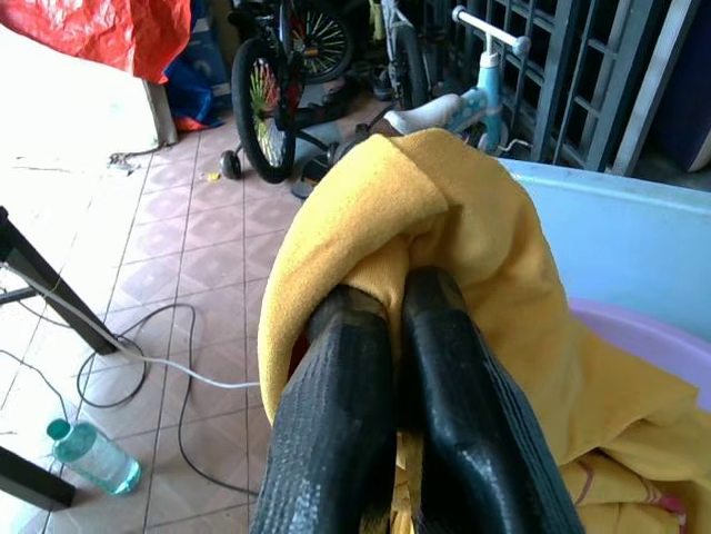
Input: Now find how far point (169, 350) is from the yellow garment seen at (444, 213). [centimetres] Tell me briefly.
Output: The 3D distance between the yellow garment seen at (444, 213) and point (169, 350) comes to 111.9 cm.
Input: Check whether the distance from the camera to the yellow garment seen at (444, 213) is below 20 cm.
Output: yes
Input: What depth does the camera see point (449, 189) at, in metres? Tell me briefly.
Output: The distance between the lens and point (449, 189) is 0.084 m.
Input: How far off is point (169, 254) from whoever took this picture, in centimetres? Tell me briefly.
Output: The distance between the lens and point (169, 254) is 130.8 cm.
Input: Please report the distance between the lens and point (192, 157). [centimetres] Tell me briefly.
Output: The depth of point (192, 157) is 164.8 cm.
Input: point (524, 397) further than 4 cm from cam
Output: yes
